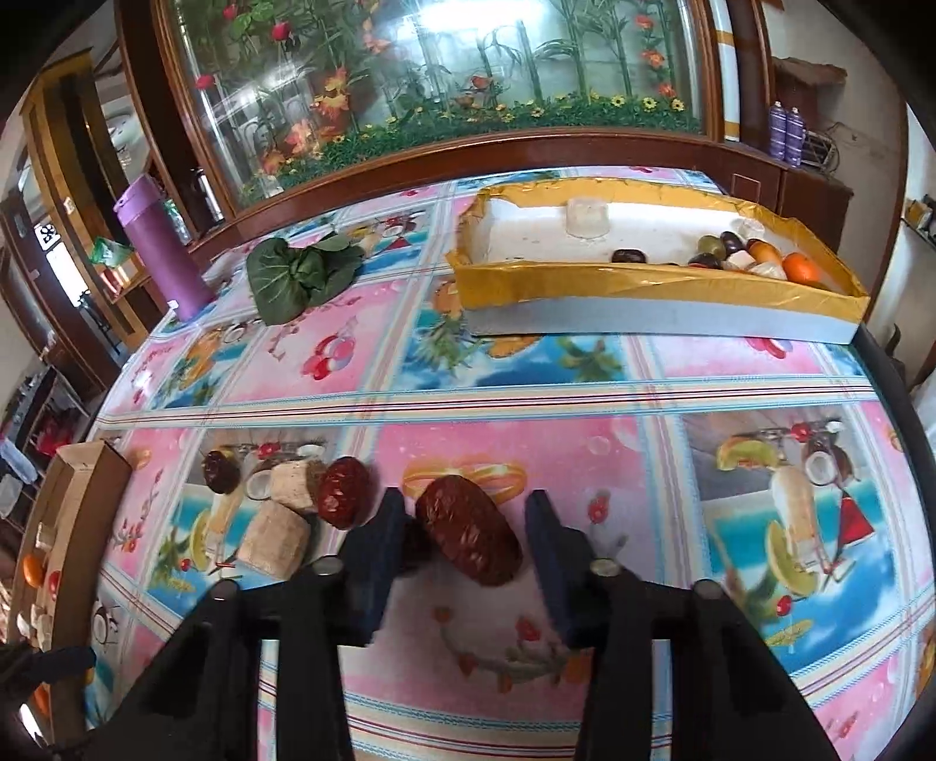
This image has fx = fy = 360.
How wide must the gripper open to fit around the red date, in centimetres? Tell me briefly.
Approximately 2.7 centimeters.

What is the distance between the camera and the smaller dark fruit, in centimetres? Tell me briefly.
Maybe 13.3 centimeters.

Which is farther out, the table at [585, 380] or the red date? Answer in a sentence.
My answer is the table.

